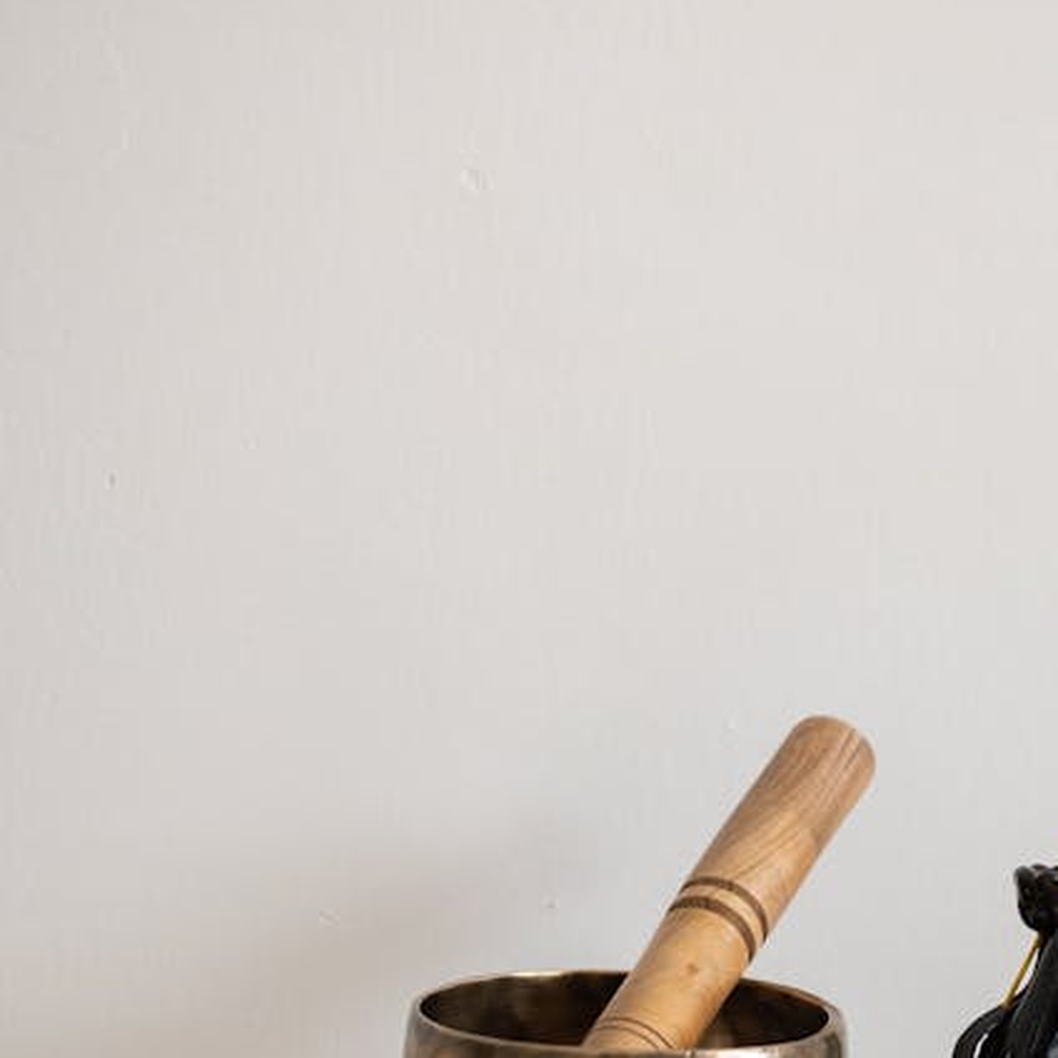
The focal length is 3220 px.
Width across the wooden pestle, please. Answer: 2.7 cm
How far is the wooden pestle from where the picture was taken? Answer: 88.1 cm
